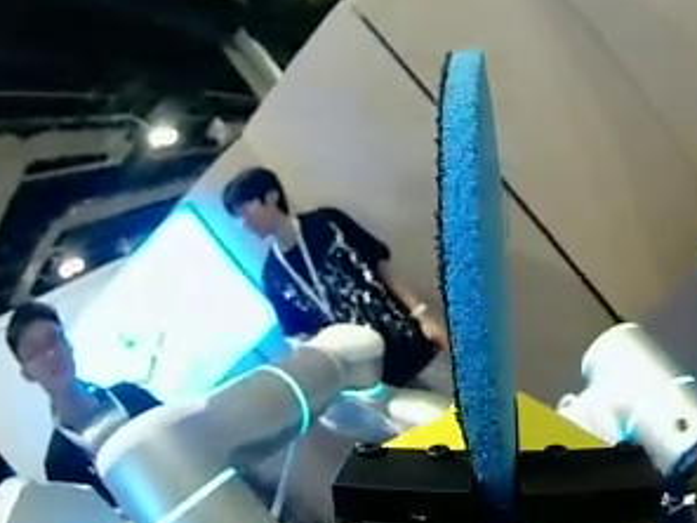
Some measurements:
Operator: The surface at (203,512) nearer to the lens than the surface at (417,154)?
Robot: yep
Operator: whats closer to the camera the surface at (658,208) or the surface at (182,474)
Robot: the surface at (182,474)
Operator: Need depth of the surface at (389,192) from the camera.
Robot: 1.82 m
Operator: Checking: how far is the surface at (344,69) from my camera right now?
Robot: 1.66 m
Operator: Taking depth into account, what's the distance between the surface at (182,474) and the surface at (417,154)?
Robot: 1.44 m
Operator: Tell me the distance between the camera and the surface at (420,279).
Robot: 1.95 m
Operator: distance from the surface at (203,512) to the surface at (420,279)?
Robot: 1.62 m
